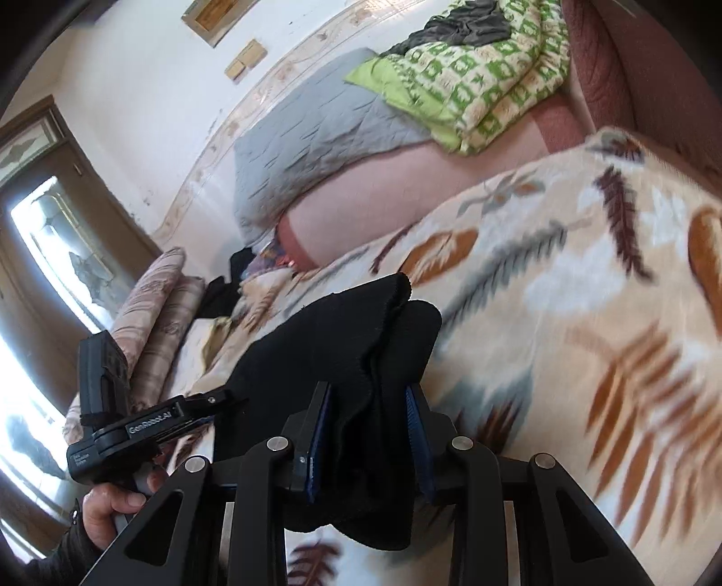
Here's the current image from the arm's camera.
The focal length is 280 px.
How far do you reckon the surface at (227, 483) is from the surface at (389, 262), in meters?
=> 0.424 m
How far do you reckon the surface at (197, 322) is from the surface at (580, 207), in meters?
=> 0.926 m
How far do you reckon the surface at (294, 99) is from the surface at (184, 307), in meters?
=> 0.693 m
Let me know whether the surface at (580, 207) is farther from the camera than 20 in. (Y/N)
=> N
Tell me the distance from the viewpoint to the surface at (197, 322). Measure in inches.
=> 29.1 in
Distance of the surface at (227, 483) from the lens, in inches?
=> 2.4 in
